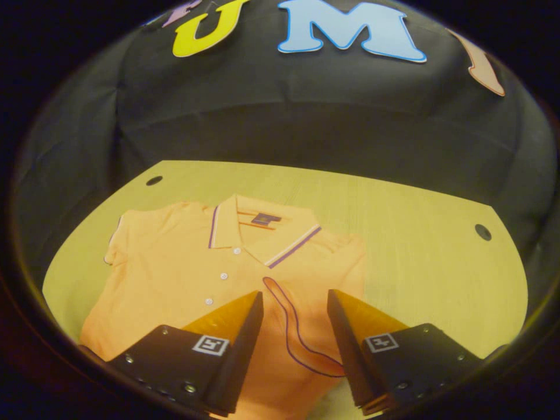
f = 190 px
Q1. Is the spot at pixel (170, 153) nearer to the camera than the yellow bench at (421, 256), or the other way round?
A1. the yellow bench at (421, 256)

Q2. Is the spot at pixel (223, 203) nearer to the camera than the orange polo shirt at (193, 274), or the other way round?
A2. the orange polo shirt at (193, 274)

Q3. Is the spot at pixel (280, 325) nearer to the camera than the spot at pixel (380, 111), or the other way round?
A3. the spot at pixel (280, 325)

